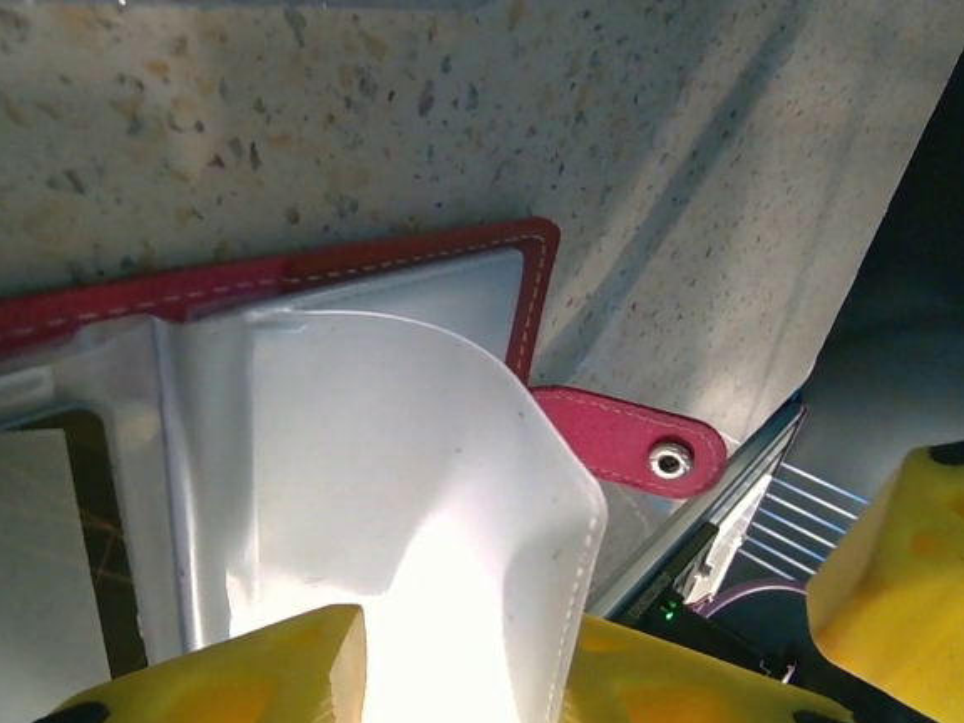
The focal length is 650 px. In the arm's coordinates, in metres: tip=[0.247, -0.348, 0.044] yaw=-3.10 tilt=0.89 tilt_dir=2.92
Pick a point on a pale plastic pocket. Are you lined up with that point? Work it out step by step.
Pale plastic pocket: at (425, 497)
Spot straight below the gripper: (381, 589)
Offset right in the picture ≈ 0.009 m
Offset up in the picture ≈ 0.014 m
Picture right, in the arm's axes = (cos(yaw), sin(yaw)) = (cos(-3.10), sin(-3.10)) = (-0.999, -0.042)
Picture up, in the arm's axes = (-sin(yaw), cos(yaw)) = (0.042, -0.999)
Move = offset right · picture right + offset up · picture up = 0.009 · (-0.999, -0.042) + 0.014 · (0.042, -0.999) = (-0.008, -0.014) m
New position = tip + move = (0.247, -0.348) + (-0.008, -0.014) = (0.239, -0.362) m
Distance to move = √((-0.008)² + (-0.014)²) = 0.016 m
Lined up (within 0.02 m)? 0.016 < 0.02, so yes
